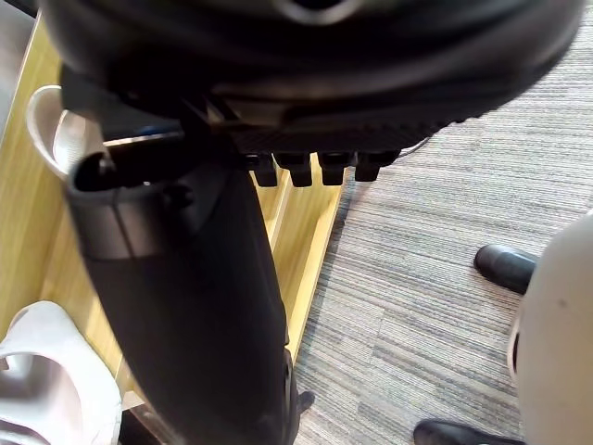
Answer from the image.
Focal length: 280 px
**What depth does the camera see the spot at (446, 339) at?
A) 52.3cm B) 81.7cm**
A

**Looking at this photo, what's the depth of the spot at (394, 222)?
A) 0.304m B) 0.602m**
B

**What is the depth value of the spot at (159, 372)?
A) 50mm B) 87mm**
A

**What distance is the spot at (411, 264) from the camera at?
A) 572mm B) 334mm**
A

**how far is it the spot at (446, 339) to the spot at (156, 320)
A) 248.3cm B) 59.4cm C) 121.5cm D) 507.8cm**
B

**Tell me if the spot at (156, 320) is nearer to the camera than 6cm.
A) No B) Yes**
B

